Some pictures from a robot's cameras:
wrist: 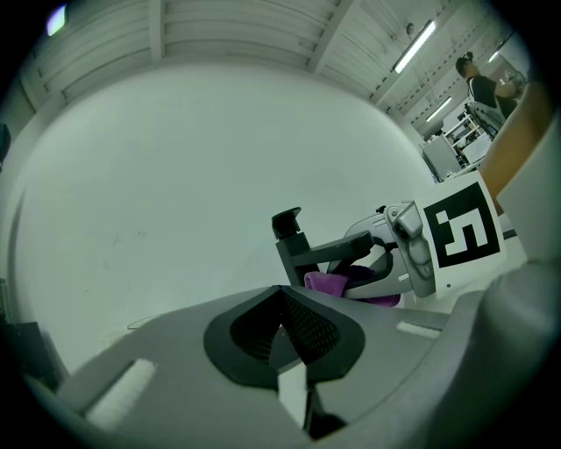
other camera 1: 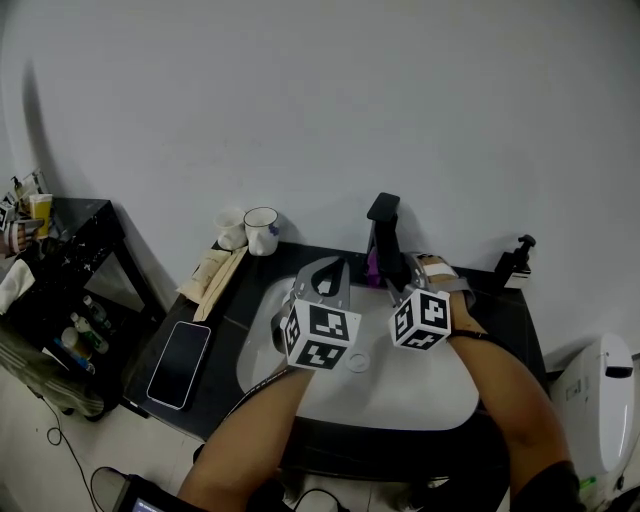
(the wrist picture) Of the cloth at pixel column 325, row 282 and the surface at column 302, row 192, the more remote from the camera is the surface at column 302, row 192.
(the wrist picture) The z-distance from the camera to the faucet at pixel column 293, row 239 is 20.3 cm.
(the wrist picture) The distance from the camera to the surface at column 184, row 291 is 18.6 cm.
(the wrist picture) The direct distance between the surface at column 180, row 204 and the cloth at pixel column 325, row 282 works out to 29.6 cm.
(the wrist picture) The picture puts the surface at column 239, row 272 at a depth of 22.9 cm.
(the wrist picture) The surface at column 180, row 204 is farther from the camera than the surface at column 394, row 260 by 11.6 cm.
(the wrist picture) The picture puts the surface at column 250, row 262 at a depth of 24.1 cm.
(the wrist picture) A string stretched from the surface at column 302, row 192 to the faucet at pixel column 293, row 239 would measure 16.7 cm.
